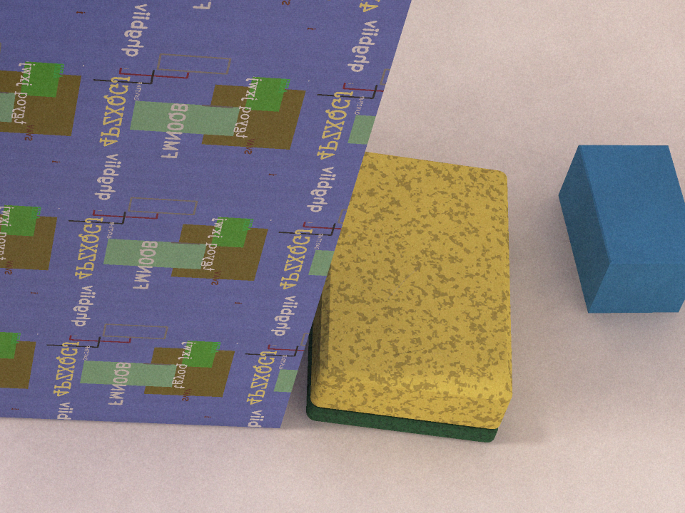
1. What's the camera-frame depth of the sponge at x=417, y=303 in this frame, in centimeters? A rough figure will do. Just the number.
75
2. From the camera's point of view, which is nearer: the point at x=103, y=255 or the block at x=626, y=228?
point at x=103, y=255
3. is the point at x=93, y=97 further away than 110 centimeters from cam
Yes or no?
no
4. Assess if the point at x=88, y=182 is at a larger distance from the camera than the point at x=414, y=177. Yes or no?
no
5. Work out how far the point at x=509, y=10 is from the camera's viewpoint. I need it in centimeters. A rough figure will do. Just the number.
86
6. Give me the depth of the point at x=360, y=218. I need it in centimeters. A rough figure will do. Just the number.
77
